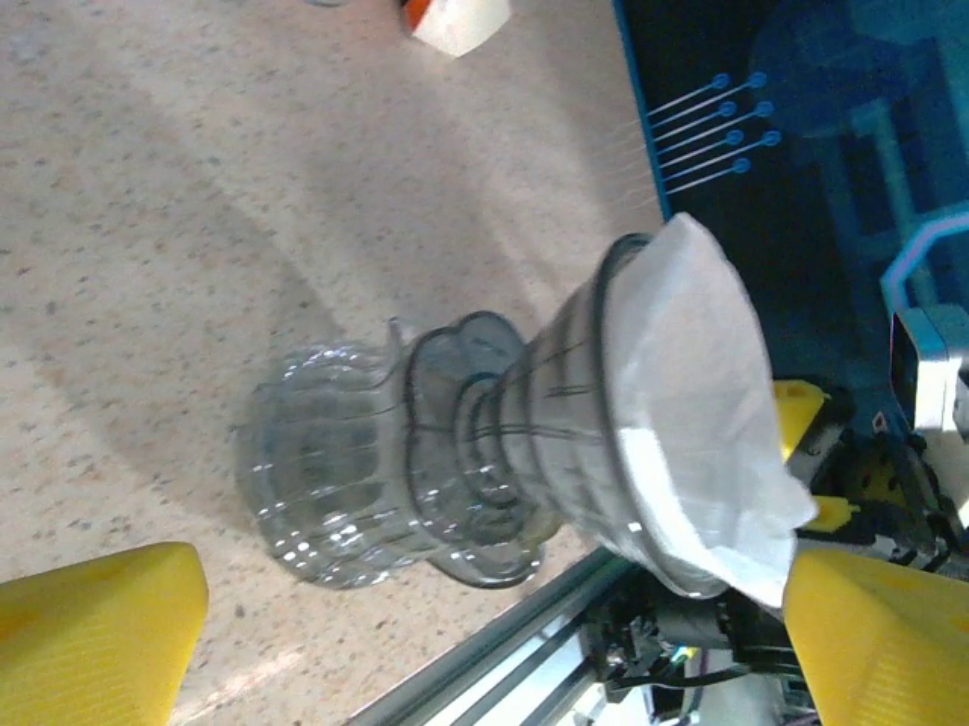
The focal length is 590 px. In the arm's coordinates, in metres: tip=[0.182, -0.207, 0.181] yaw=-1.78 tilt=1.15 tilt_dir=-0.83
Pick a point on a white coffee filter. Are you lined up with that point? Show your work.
White coffee filter: at (703, 409)
Spot straight below the gripper: (84, 576)
Offset right in the image ≈ 0.120 m
Offset up in the image ≈ 0.055 m
Image right, in the arm's axes = (cos(yaw), sin(yaw)) = (cos(-1.78), sin(-1.78)) = (-0.208, -0.978)
Image up, in the arm's axes = (-sin(yaw), cos(yaw)) = (0.978, -0.208)
Move = offset right * image right + offset up * image up = 0.120 * (-0.208, -0.978) + 0.055 * (0.978, -0.208) = (0.029, -0.129) m
Target = tip + move = (0.182, -0.207) + (0.029, -0.129) = (0.211, -0.336) m
Distance to move = sqrt(0.029^2 + (-0.129)^2) = 0.132 m
Lined up (within 0.02 m)? 0.132 >= 0.02, so no
